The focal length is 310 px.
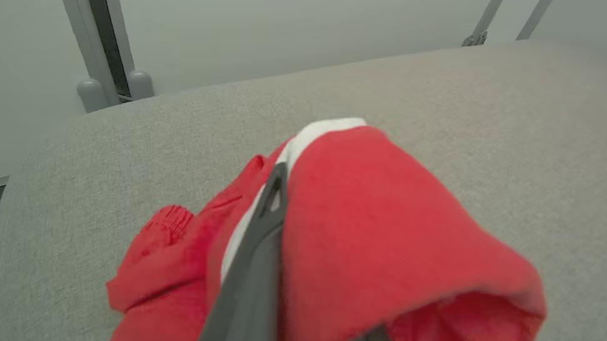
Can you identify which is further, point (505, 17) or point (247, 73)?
point (505, 17)

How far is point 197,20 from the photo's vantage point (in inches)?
20.91

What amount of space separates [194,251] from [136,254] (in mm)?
36

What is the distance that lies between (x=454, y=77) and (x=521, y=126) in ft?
0.38

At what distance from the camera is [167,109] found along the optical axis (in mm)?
307

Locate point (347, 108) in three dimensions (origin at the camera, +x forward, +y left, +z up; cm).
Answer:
(32.6, -4.7, 6.7)

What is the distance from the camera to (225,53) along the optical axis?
608 millimetres

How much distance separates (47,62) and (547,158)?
68.2 cm

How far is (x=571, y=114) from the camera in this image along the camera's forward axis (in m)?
0.38

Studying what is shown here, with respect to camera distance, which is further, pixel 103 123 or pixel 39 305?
pixel 103 123

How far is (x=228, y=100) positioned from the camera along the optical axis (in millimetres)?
324

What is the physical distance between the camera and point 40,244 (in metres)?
0.20

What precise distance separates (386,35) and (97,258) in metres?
0.83

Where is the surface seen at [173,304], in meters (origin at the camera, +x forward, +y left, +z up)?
(0.137, 0.058, -0.060)

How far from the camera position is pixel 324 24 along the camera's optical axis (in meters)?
0.68

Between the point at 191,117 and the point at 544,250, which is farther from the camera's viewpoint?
the point at 191,117

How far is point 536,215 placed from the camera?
25.1 centimetres

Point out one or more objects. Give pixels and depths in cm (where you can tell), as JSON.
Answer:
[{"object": "garment", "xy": [375, 227]}, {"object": "seat", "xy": [526, 121], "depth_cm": 34.8}]
